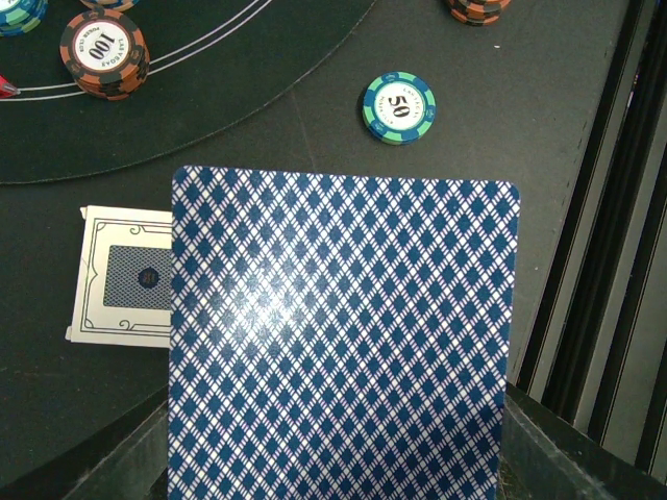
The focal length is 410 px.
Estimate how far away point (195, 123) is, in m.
0.22
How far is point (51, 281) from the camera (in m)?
0.20
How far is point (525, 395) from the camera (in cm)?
7.4
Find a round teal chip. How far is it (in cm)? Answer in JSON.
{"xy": [399, 101], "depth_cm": 22.2}
